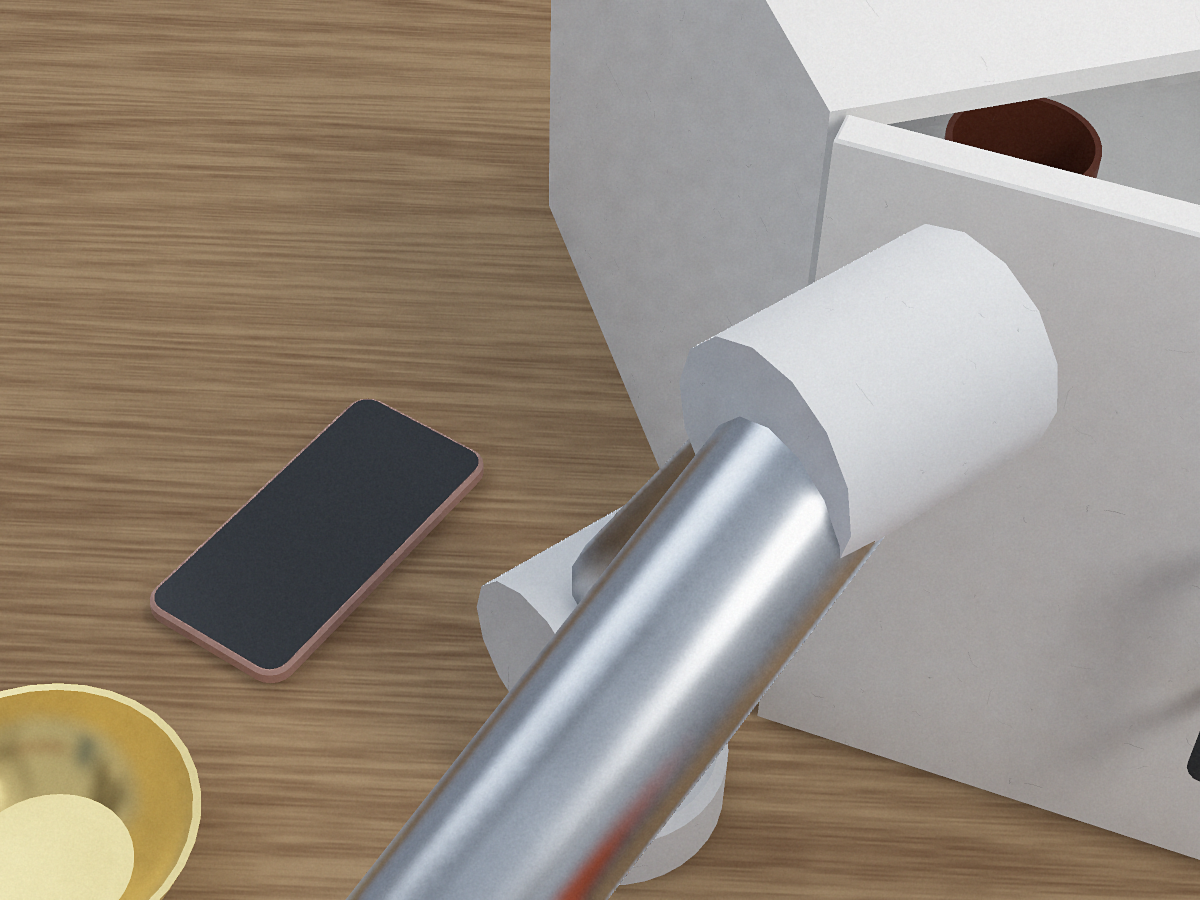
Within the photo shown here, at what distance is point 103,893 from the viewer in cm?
80.8

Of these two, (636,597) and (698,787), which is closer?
(636,597)

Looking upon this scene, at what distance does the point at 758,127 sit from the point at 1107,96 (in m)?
0.459

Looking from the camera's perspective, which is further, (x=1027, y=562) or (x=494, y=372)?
(x=494, y=372)

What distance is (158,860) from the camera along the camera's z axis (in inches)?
31.80

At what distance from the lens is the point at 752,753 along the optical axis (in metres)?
0.863

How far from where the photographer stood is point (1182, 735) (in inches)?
30.95

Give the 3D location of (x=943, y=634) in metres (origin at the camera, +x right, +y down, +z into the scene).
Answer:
(0.124, 0.067, 0.796)

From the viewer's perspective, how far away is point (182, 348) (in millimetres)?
1008

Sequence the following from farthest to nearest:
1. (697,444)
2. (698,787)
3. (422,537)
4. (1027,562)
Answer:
(422,537) > (698,787) > (1027,562) > (697,444)

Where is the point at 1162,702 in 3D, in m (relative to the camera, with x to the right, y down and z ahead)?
(0.199, 0.089, 0.778)

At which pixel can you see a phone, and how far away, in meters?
[316,540], 0.921 meters

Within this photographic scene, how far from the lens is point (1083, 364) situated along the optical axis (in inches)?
26.89

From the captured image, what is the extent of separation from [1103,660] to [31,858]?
0.398m

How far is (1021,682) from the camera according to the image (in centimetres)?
79.8

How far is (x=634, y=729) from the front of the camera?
1.757 ft

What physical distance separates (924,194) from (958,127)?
34.1 centimetres

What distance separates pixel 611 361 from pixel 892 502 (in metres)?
0.468
